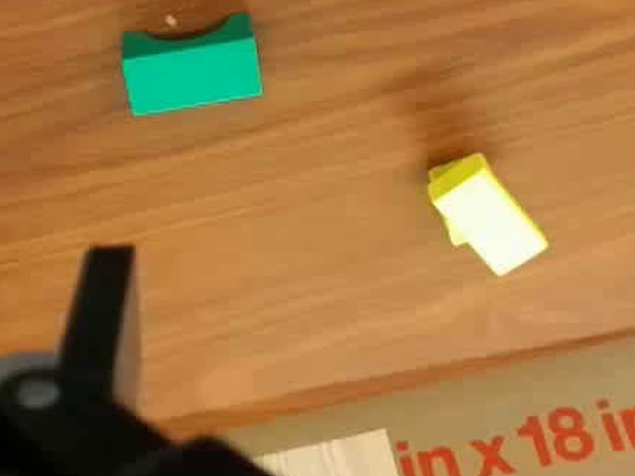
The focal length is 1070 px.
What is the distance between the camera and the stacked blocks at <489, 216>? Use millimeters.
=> 523 millimeters.
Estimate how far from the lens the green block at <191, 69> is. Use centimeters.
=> 47.3 centimeters.
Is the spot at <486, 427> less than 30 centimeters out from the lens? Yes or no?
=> No.
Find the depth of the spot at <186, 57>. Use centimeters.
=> 46.9 centimeters.
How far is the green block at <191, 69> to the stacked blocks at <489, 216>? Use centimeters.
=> 16.1 centimeters.
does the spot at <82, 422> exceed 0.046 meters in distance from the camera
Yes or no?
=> Yes.
